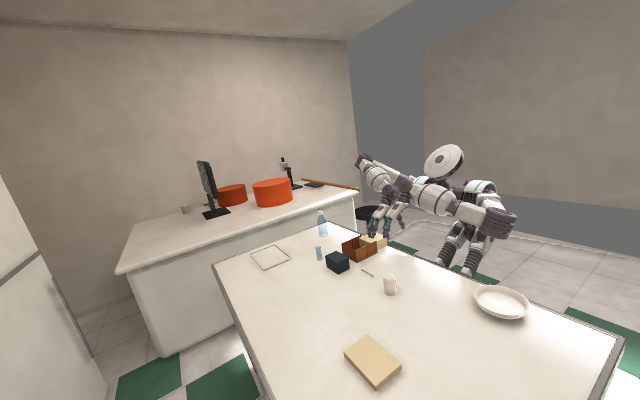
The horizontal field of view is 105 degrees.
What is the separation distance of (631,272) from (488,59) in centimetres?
363.4

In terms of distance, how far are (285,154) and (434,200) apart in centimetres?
301.2

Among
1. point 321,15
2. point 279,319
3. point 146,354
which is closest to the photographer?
point 279,319

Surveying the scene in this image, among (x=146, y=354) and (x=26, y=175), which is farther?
(x=26, y=175)

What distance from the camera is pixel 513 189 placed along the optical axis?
14.473ft

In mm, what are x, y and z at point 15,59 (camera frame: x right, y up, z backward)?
(-2854, 1317, -2317)

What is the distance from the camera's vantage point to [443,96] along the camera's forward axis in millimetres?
5005

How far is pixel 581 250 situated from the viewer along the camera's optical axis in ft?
8.625

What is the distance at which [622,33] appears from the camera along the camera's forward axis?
3005 mm

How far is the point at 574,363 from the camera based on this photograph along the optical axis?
2.440ft

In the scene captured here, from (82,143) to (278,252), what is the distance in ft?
8.562

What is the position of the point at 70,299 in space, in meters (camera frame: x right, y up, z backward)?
(-2.814, -1.122, -2.788)

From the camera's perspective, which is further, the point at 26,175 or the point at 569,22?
the point at 569,22

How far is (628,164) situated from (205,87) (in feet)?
18.364

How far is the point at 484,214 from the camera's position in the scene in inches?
41.56

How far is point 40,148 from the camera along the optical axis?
2489 mm

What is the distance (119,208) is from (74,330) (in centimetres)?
159.6

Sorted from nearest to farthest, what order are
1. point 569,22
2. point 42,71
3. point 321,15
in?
point 42,71, point 321,15, point 569,22

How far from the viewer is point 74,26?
248.5 cm

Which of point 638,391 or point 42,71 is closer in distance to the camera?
point 638,391

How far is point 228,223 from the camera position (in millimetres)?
2379

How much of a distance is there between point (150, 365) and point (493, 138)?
569.3 cm

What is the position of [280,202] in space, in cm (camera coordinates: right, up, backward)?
(-43.4, -2.7, -271.7)
